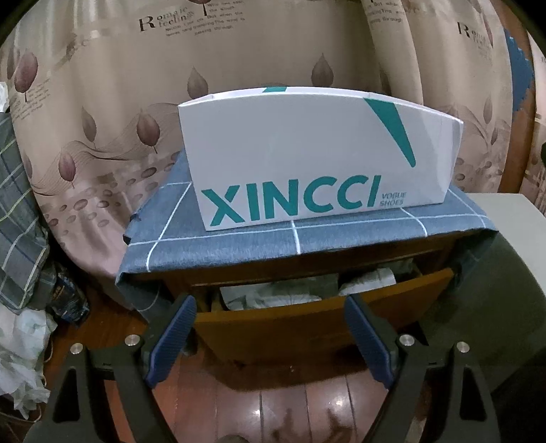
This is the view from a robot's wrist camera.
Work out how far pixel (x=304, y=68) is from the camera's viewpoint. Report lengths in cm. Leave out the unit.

43.6

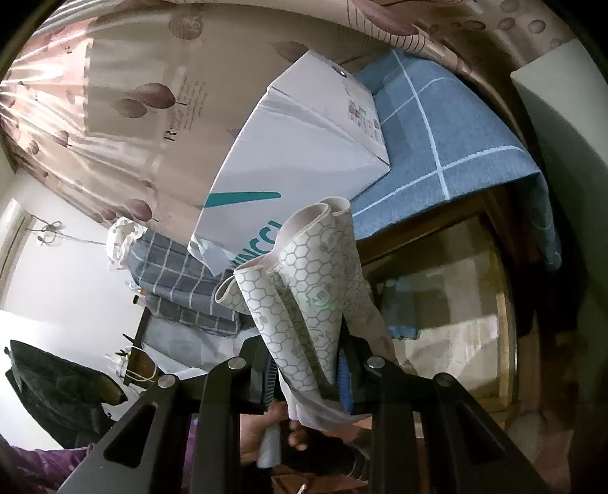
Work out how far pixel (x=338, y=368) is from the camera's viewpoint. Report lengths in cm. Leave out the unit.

9.0

